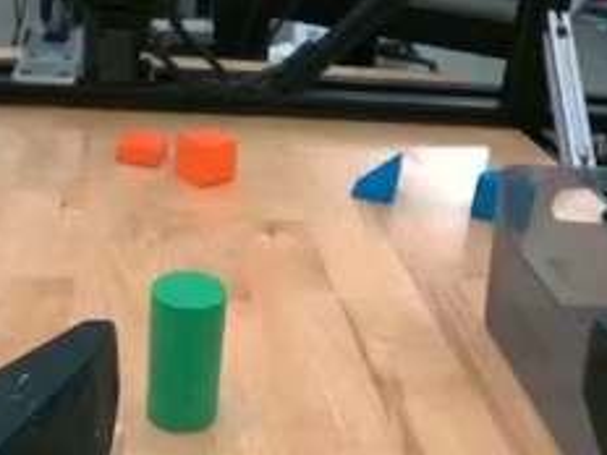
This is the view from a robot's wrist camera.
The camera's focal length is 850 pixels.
Making a collage where they overlap and the real depth order is kept, which of the orange block near column 205, row 147 or the green cylinder near column 189, row 294 goes in front? Return JSON. -> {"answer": "the green cylinder"}
Leaving out the nearer of the orange block near column 205, row 147 and the green cylinder near column 189, row 294 to the camera, is the green cylinder near column 189, row 294 the one left? Return JSON. -> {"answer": "no"}
